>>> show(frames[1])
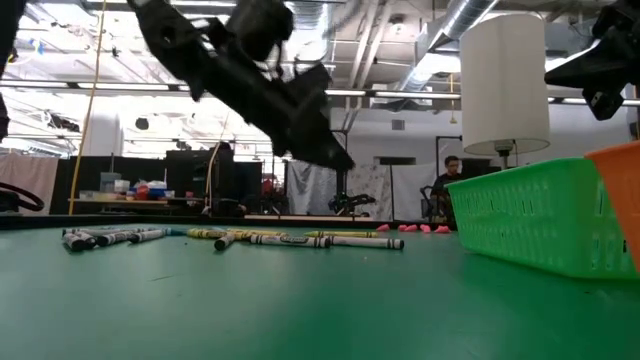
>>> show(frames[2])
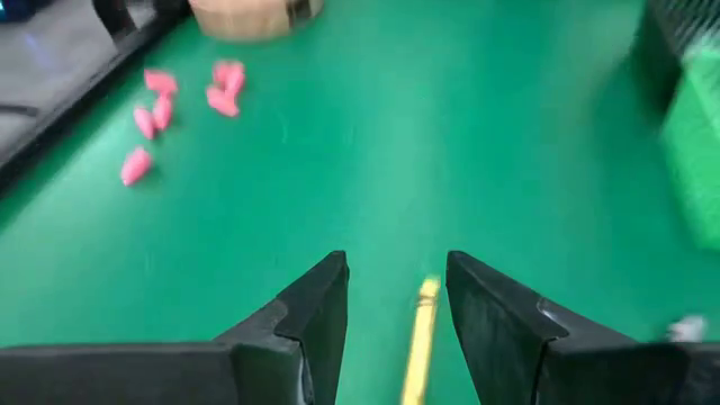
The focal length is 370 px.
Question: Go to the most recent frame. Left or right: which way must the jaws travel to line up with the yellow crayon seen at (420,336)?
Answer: right

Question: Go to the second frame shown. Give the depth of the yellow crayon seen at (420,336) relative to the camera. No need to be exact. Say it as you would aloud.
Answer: eighteen centimetres

